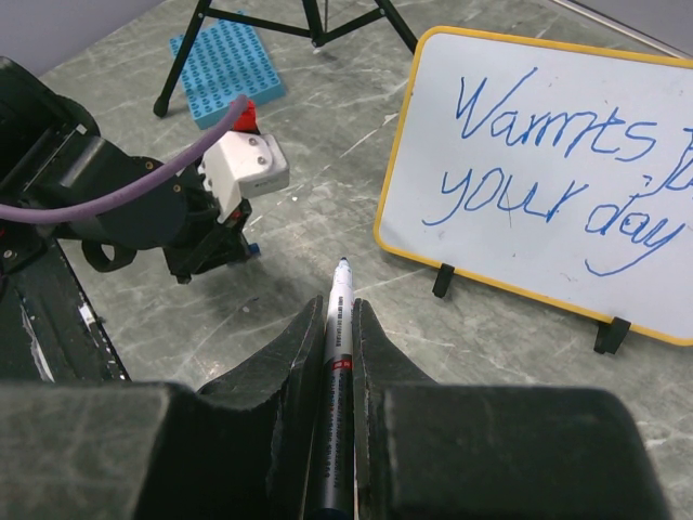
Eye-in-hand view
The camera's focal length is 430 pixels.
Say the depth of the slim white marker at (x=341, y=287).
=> 16.9cm.
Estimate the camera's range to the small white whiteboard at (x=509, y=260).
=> 38.9cm.
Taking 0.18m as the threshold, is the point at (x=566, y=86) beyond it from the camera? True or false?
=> True.
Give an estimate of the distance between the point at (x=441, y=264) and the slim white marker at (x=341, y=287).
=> 25.2cm.
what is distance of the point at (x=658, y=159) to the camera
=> 33.3cm.
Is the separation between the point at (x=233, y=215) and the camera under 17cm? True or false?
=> False.
